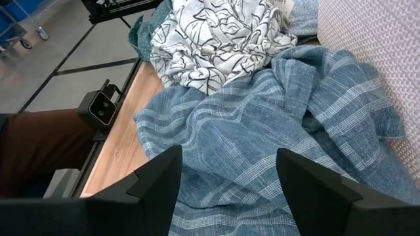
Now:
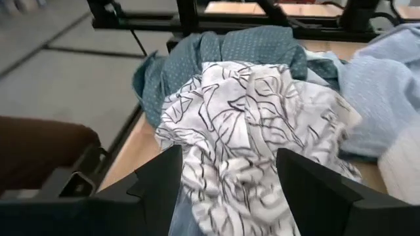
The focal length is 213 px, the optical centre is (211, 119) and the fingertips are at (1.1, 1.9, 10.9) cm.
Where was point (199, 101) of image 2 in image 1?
[174, 25]
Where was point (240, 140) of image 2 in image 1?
[205, 36]
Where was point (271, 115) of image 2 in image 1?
[225, 17]
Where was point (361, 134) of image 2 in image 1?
[301, 18]
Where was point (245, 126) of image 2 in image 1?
[208, 28]
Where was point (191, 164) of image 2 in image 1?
[175, 61]
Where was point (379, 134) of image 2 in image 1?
[313, 14]
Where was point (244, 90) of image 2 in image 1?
[202, 4]
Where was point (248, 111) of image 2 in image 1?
[209, 18]
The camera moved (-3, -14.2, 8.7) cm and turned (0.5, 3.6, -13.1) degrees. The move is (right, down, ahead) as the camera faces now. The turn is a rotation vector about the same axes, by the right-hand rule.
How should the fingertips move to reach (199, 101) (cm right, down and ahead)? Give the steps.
Same point in image 1: (174, 25)
Lens distortion: small
Without the rotation = (174, 25) rotated by (-0.5, -3.6, 13.1) degrees = (183, 19)
Disparity in y = 19 − 101 = -82 px
Pixels from centre = 19 − 119 = -100 px
Depth = (focal length × move down − pixels from centre × move ahead) / disparity = (213 × (-14.2) − (-100) × 8.7) / (-82) = (-3024.6 − (-870)) / (-82) = -2154.6 / (-82) = 26.3 cm
Right of the camera = (x − centre x) × depth / focal length = (199 − 211) × 26.3 / 213 = -1.5 cm
Down from the camera = (y − centre y) × depth / focal length = (101 − 119) × 26.3 / 213 = -2.2 cm
From the fingertips = (right, down, depth) − fingertips = (-1.5, -2.2, 26.3) − (1.1, 1.9, 10.9) = (-2.6, -4.1, 15.4) cm
Is that point where the fingertips would close? no
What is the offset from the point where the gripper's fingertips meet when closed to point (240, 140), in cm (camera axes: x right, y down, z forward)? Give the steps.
Same point in image 1: (205, 36)
Lens distortion: small
Without the rotation = (205, 36) rotated by (-0.5, -3.6, 13.1) degrees = (210, 37)
Disparity in y = 37 − 140 = -103 px
Pixels from centre = 37 − 119 = -82 px
Depth = (focal length × move down − pixels from centre × move ahead) / disparity = (213 × (-14.2) − (-82) × 8.7) / (-103) = (-3024.6 − (-713.4)) / (-103) = -2311.2 / (-103) = 22.4 cm
Right of the camera = (x − centre x) × depth / focal length = (240 − 211) × 22.4 / 213 = 3.0 cm
Down from the camera = (y − centre y) × depth / focal length = (140 − 119) × 22.4 / 213 = 2.2 cm
From the fingertips = (right, down, depth) − fingertips = (3.0, 2.2, 22.4) − (1.1, 1.9, 10.9) = (1.9, 0.3, 11.5) cm
Is that point where the fingertips would close? no
